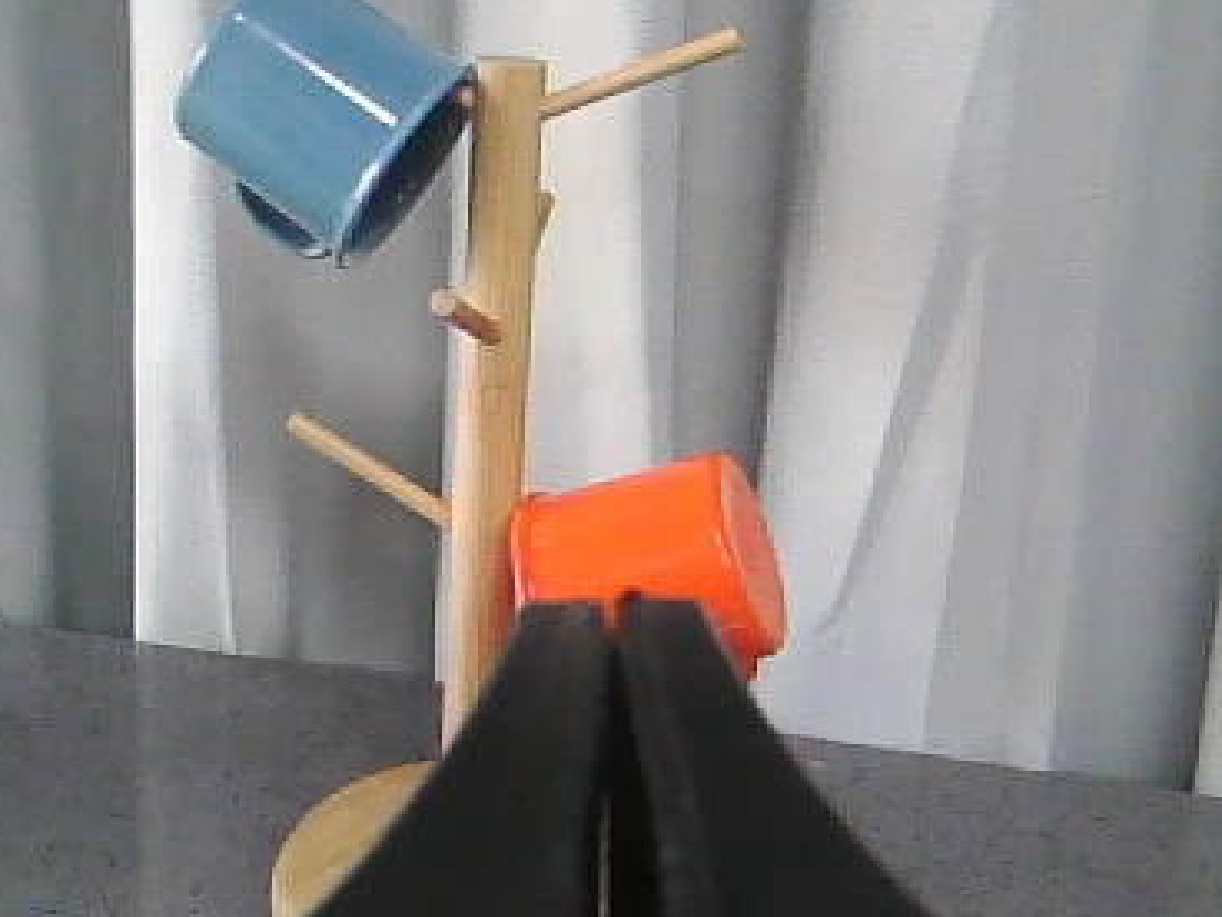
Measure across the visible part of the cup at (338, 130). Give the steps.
Actual span ≈ 7.7 cm
Opposite edges: (206, 42), (422, 186)
Span in the image = sqrt((422 - 206)^2 + (186 - 42)^2) = 260 px
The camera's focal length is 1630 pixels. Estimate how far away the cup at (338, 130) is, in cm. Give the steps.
Depth = focal length * actual span / span in the image = 1630 * 7.7 / 260 = 48.3 cm
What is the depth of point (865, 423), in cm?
62.7
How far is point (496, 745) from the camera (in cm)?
9.0
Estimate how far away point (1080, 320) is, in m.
0.612
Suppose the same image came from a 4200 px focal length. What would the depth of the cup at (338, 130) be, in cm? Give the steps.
Depth = focal length * actual span / span in the image = 4200 * 7.7 / 260 = 124.4 cm
